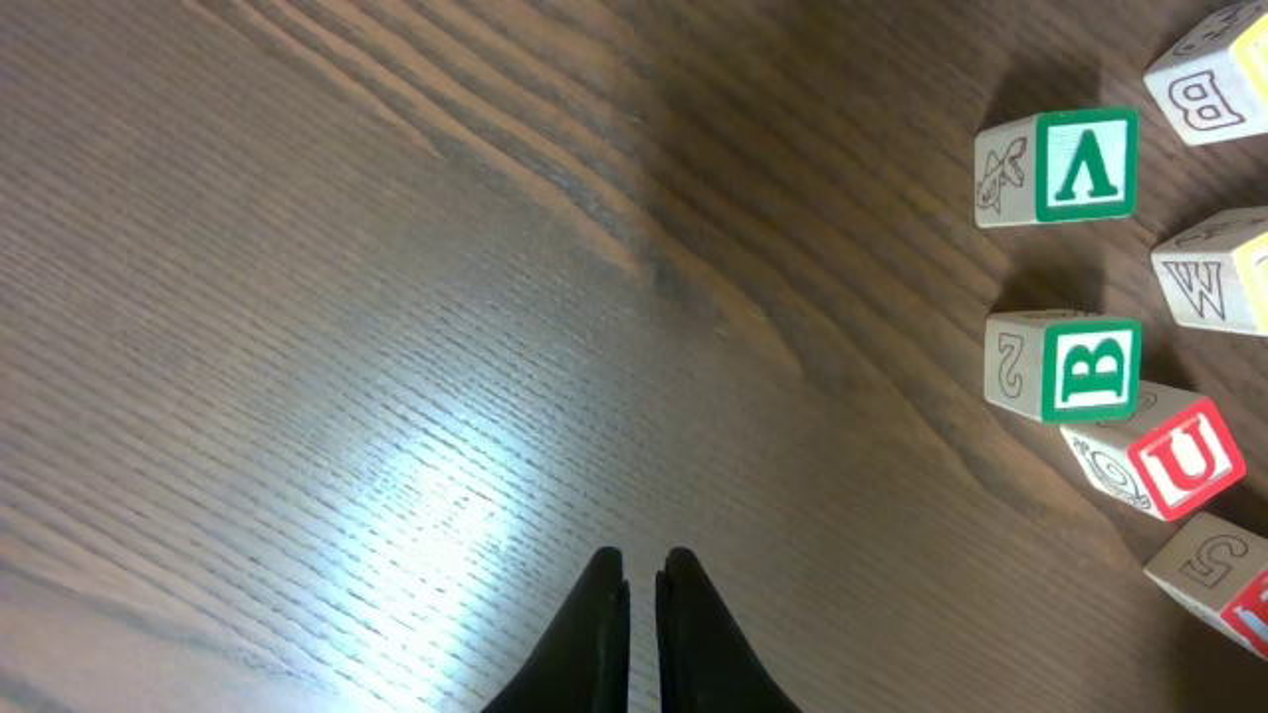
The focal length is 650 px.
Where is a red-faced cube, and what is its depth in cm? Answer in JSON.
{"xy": [1160, 458], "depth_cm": 19.5}
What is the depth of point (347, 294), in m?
0.205
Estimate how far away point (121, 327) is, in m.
0.203
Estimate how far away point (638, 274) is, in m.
0.208
